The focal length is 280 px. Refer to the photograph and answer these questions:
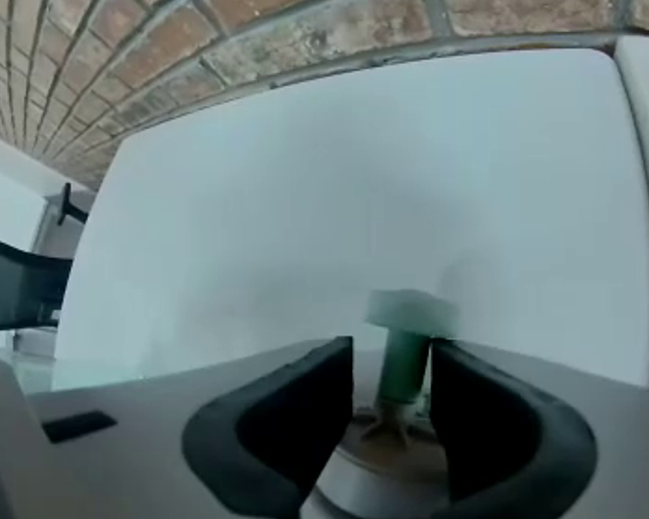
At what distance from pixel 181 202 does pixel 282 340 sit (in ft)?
0.684

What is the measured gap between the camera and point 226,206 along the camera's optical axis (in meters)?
0.256

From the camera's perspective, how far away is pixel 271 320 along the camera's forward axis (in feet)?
0.650

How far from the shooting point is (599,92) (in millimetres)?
97

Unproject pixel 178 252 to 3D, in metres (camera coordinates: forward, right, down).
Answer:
(0.284, -0.148, -0.003)

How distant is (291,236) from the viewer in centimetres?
20.4

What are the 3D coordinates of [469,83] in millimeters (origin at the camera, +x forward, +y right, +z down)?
(148, 94, -118)

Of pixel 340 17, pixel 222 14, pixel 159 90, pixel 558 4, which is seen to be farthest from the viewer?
pixel 159 90

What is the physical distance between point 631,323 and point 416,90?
19.5 cm

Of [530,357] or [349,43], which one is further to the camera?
[349,43]

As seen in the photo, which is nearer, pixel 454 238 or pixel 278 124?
pixel 454 238

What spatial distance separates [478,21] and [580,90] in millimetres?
82

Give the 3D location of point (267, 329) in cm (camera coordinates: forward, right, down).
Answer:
(19.8, -3.9, 4.7)

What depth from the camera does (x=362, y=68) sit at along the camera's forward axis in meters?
0.204

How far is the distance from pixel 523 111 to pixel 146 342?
0.387 metres

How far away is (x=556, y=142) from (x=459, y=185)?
0.205 feet

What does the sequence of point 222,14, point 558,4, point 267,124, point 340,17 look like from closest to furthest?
1. point 558,4
2. point 340,17
3. point 222,14
4. point 267,124

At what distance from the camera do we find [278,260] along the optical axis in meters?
0.206

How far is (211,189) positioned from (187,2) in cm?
17.3

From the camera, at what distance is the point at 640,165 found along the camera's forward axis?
82mm

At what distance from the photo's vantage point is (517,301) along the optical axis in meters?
0.115

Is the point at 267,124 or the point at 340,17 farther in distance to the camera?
the point at 267,124

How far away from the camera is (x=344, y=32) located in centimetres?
17.3
